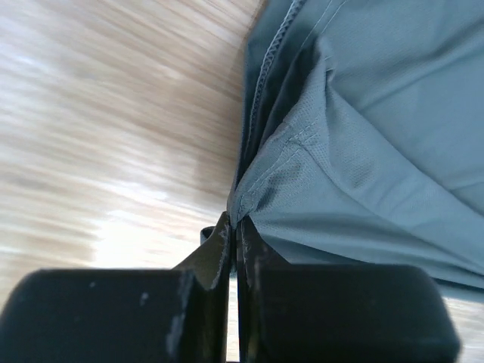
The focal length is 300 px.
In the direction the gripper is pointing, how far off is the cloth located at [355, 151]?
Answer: 0.058 m
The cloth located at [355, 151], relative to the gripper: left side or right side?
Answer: Right
